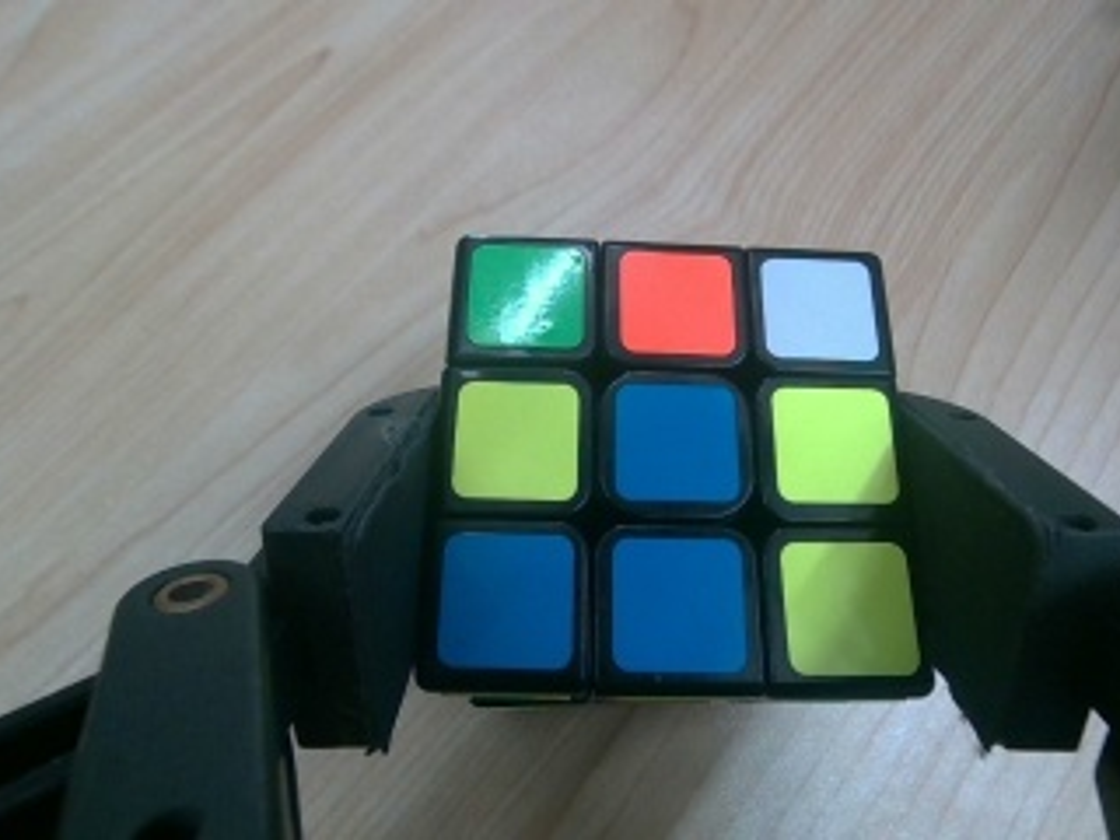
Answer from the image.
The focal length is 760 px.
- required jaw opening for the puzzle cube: 0.053 m
